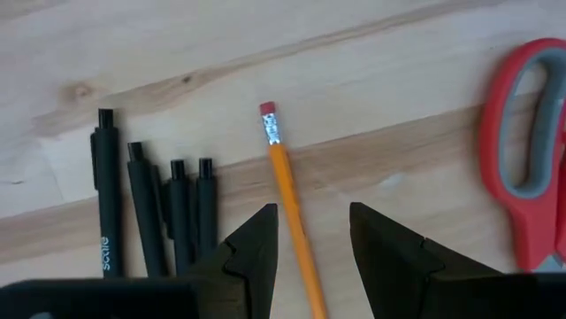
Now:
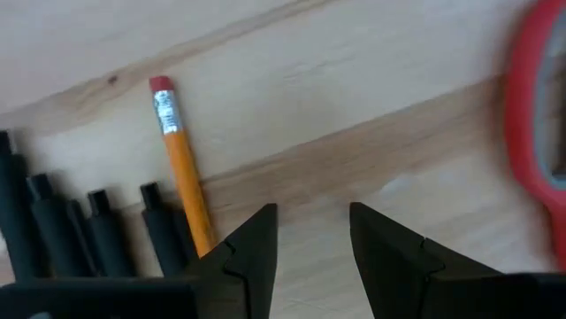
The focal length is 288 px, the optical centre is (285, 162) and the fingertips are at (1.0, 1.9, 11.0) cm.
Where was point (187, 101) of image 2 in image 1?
[237, 99]
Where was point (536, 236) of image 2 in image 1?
[501, 235]
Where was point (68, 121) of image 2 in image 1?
[152, 106]
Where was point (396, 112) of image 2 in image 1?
[398, 125]
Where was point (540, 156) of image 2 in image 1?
[503, 173]
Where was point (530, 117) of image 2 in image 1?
[498, 140]
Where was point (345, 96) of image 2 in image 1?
[361, 108]
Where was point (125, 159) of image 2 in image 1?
[192, 137]
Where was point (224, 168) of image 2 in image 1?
[261, 153]
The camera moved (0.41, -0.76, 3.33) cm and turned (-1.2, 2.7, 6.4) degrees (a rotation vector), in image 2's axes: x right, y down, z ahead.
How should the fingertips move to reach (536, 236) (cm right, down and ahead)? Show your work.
Match in image 1: (501, 235)
Lens distortion: small
With the camera's turn undone = (501, 235) rotated by (1.2, -2.7, -6.4) degrees = (486, 203)
Parallax in x = 486 − 536 = -50 px
Pixels from centre = 486 − 285 = 201 px
Depth = (focal length × move right − pixels from centre × move ahead) ÷ parallax = (288 × 0.41 − 201 × 3.33) ÷ (-50) = (118.08 − 669.33) ÷ (-50) = -551.25 ÷ (-50) = 11.0 cm
Right of the camera = (x − centre x) × depth ÷ focal length = (536 − 285) × 11.0 ÷ 288 = 9.6 cm
Down from the camera = (y − centre y) × depth ÷ focal length = (236 − 162) × 11.0 ÷ 288 = 2.8 cm
Offset = (right, down, depth) − fingertips = (9.6, 2.8, 11.0) − (1.0, 1.9, 11.0) = (8.6, 0.9, 0.0) cm
Between the fingers? no
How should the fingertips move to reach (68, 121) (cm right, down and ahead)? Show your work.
Match in image 1: (152, 106)
Lens distortion: small
With the camera's turn undone = (152, 106) rotated by (1.2, -2.7, -6.4) degrees = (129, 115)
Parallax in x = 129 − 68 = 61 px
Pixels from centre = 129 − 285 = -156 px
Depth = (focal length × move right − pixels from centre × move ahead) ÷ parallax = (288 × 0.41 − (-156) × 3.33) ÷ 61 = (118.08 − (-519.48)) ÷ 61 = 637.56 ÷ 61 = 10.5 cm
Right of the camera ≈ -8.1 cm
Down from the camera ≈ -1.5 cm
Offset = (right, down, depth) − fingertips = (-8.1, -1.5, 10.5) − (1.0, 1.9, 11.0) = (-9.1, -3.4, -0.5) cm
Between the fingers? no
